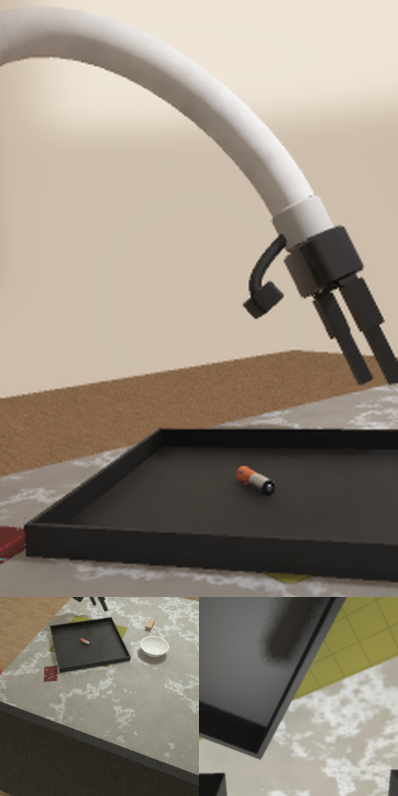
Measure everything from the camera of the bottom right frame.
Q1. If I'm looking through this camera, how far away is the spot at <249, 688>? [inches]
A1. I'd say 7.6 inches.

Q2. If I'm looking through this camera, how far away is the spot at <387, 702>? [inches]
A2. I'd say 7.6 inches.

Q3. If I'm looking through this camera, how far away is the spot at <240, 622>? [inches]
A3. I'd say 6.5 inches.

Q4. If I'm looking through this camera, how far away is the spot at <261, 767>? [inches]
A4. I'd say 9.7 inches.

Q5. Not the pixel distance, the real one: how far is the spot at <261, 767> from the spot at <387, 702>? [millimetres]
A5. It's about 120 millimetres.

